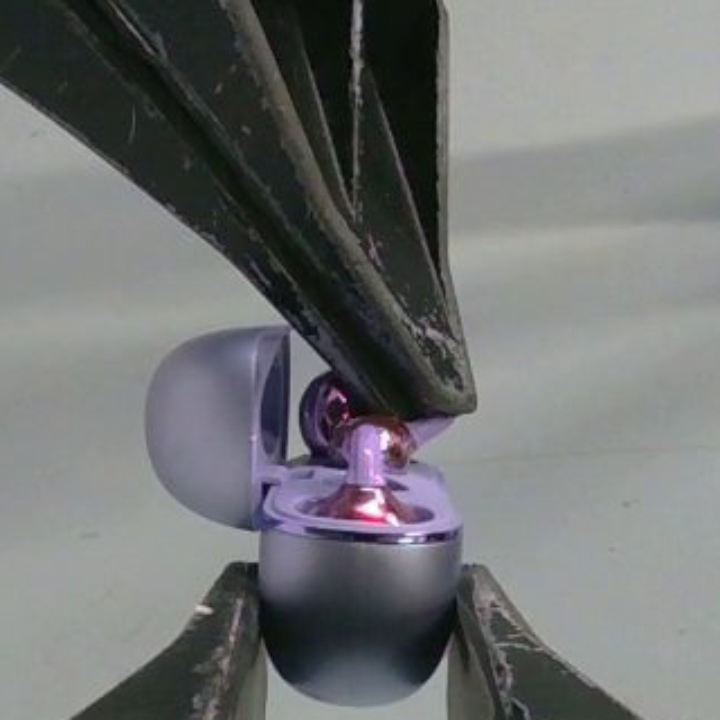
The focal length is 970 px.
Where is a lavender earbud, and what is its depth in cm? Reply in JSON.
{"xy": [349, 509], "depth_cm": 12.2}
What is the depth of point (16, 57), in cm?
13.7
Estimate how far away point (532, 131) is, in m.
0.612
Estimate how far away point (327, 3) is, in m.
0.154
